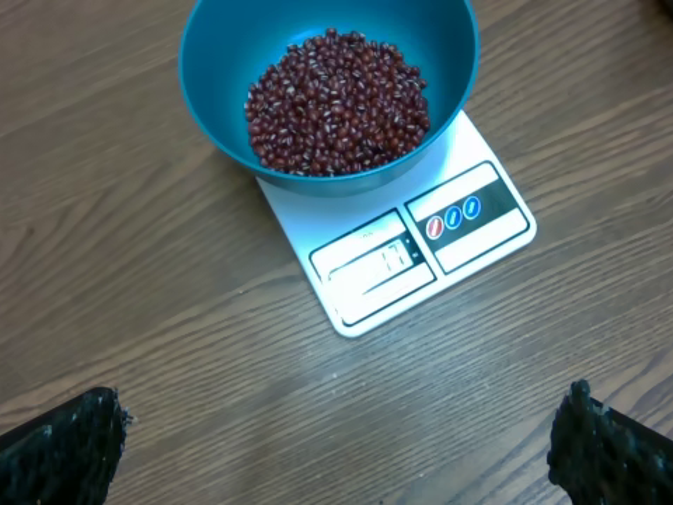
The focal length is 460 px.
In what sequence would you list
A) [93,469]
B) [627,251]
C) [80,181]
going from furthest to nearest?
[80,181]
[627,251]
[93,469]

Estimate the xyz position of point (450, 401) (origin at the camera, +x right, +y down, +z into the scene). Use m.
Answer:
(0.073, 0.095, 0.288)

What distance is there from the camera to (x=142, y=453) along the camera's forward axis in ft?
0.972

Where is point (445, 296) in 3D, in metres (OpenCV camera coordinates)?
(0.074, 0.030, 0.308)

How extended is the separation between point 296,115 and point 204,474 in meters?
0.238

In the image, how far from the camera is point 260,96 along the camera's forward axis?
30.9 cm

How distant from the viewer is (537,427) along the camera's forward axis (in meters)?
0.279

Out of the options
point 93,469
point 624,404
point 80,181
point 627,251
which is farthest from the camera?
point 80,181

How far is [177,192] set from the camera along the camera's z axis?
35.0 centimetres

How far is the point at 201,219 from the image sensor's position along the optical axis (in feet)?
1.119

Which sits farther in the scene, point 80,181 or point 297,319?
point 80,181

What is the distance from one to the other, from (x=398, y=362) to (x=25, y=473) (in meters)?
0.249

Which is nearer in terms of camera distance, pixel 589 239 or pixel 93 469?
pixel 93 469

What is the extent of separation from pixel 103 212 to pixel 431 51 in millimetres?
267

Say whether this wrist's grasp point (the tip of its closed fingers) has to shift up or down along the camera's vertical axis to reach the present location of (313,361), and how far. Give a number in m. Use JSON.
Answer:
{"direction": "down", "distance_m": 0.038}

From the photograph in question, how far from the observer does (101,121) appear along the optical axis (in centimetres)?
37.5

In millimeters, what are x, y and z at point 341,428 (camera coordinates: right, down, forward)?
(3, 112, 290)

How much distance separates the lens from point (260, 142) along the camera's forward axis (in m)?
0.298

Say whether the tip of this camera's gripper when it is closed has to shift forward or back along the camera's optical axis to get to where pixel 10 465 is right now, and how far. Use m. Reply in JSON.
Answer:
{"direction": "back", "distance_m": 0.030}

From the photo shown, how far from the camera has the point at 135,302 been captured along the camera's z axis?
32.7 cm

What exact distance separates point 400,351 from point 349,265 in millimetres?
66

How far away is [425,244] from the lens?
0.302 meters

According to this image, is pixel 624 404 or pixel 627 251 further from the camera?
pixel 627 251

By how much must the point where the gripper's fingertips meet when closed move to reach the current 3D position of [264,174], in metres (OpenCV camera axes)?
(-0.039, -0.075, 0.146)

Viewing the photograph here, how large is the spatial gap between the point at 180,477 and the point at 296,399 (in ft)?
0.289

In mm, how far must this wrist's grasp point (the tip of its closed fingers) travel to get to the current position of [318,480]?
216

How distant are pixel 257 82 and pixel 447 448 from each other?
0.272m
